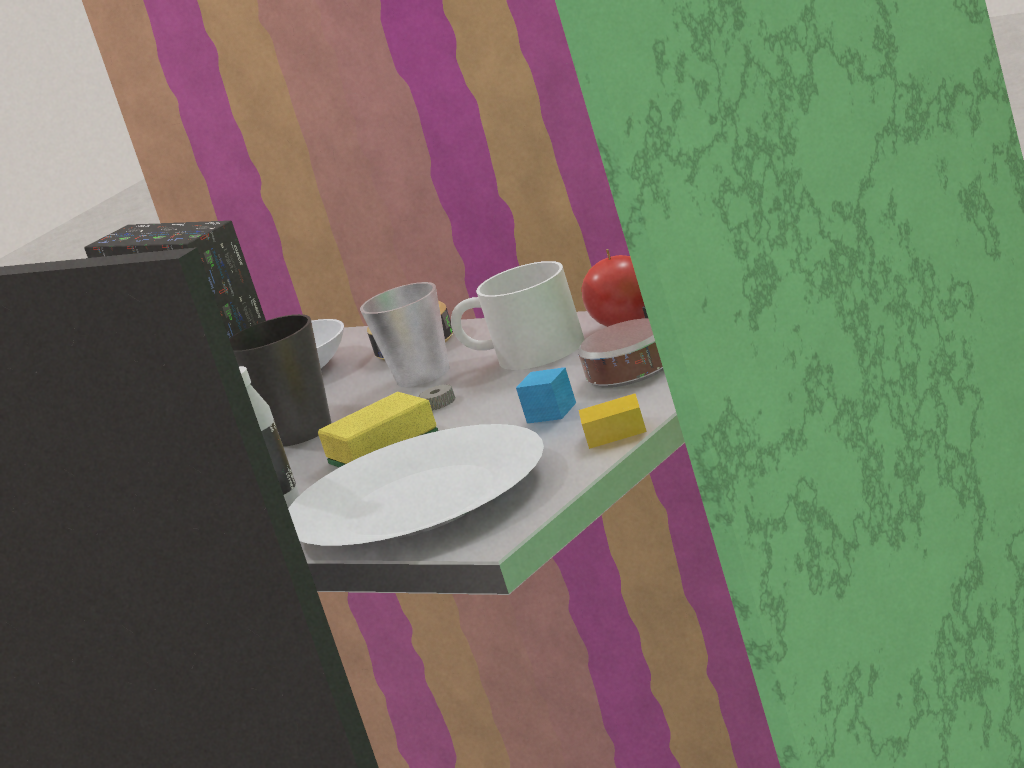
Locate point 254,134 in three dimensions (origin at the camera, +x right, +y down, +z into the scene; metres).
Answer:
(-0.312, -0.303, 3.162)

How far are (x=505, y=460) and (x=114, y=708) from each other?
414mm

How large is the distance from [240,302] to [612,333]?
1.230 ft

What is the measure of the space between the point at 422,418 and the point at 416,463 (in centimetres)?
8.3

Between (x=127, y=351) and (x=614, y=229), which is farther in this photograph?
(x=614, y=229)

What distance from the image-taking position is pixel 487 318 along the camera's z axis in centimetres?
250.7

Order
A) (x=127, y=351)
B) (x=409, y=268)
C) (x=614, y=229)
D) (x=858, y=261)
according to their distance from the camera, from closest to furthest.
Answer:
(x=127, y=351) < (x=858, y=261) < (x=614, y=229) < (x=409, y=268)

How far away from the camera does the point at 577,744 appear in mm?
3300

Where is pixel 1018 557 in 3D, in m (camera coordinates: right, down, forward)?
(0.436, 0.149, 2.243)

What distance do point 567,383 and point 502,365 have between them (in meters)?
0.179

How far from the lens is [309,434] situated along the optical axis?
2.489 meters

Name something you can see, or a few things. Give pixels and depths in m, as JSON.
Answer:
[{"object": "mug", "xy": [525, 316], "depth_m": 2.479}, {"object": "plate", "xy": [415, 484], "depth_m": 2.276}]

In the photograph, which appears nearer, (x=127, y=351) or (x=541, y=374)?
(x=127, y=351)

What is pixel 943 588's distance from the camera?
2.138m

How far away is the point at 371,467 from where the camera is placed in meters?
2.321

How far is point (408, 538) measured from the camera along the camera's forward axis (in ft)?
7.121

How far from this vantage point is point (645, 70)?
6.008 feet

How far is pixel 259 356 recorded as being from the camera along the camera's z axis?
8.037ft
